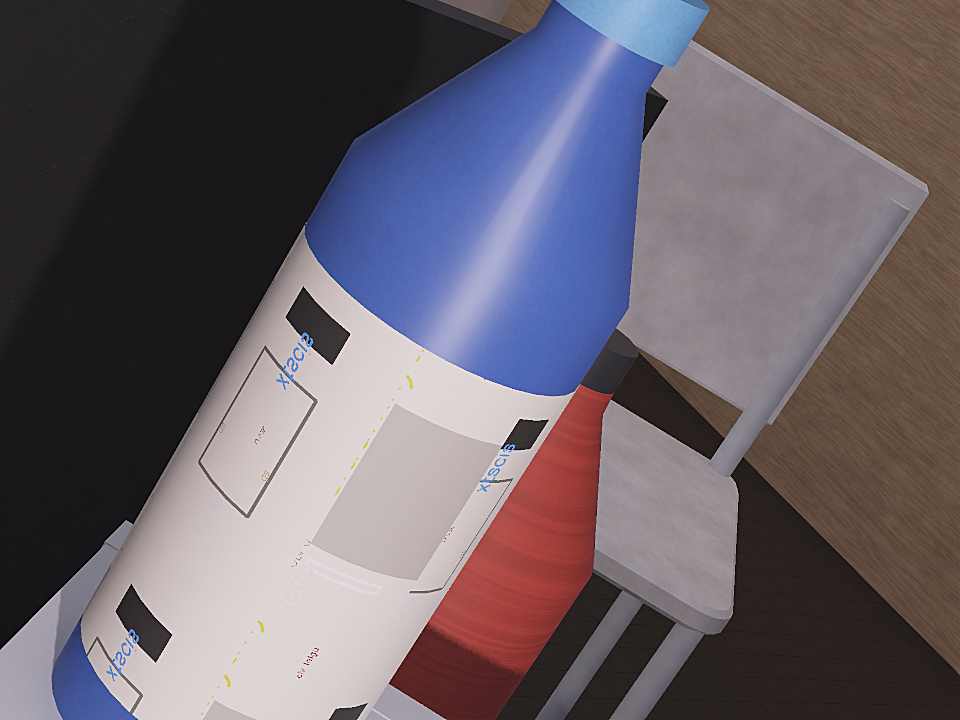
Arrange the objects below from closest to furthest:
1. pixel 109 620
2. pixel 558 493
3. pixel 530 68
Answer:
pixel 530 68, pixel 109 620, pixel 558 493

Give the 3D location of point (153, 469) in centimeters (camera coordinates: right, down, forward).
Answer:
(-14.7, 4.9, 91.0)

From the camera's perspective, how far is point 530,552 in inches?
27.40

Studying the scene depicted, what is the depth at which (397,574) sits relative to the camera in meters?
0.416

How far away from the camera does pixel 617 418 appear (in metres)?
2.238

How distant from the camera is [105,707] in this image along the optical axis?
0.431 metres

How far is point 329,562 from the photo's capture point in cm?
41.0

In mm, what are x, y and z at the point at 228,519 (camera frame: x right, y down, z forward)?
(-51, 33, 413)

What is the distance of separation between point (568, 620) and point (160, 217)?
211.8cm

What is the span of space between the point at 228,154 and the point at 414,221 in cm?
44.8

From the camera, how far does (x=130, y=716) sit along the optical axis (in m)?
0.428

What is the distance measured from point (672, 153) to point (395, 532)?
71.03 inches

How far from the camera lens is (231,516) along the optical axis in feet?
1.355

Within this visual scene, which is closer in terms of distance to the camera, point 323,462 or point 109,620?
point 323,462

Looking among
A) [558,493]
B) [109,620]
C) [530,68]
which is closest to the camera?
[530,68]

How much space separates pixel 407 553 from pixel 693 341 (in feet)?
6.038

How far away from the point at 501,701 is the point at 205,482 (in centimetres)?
33.6

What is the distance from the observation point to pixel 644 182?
2194 millimetres

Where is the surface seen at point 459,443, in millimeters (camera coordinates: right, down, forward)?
(-4, 17, 403)

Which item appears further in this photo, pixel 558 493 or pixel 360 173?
pixel 558 493

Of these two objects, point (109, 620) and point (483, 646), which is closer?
point (109, 620)

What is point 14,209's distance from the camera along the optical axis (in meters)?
0.780

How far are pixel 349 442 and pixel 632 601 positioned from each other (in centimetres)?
194.5
